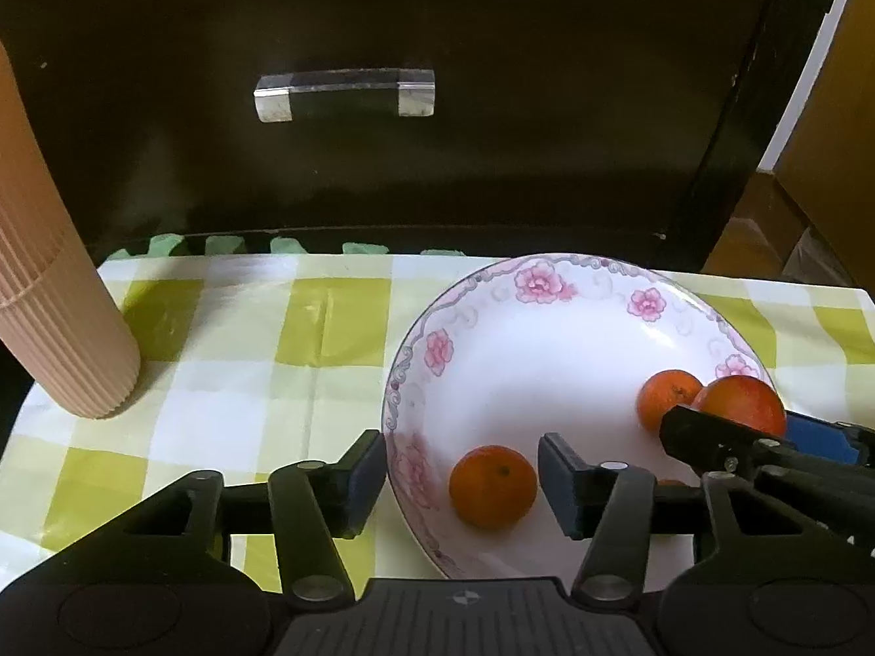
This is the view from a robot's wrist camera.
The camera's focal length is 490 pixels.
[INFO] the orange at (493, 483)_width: 1.3 inches
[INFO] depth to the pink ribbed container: 5.8 inches
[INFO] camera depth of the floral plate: 9.5 inches
